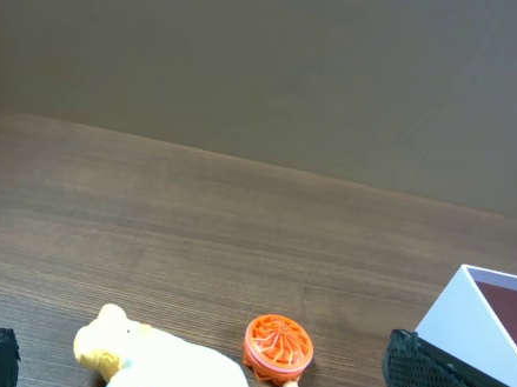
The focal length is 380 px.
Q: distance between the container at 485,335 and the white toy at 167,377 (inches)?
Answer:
Approx. 8 in
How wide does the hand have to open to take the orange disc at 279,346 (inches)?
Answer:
Approx. 2 in
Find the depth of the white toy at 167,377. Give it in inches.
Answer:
Approx. 8 in
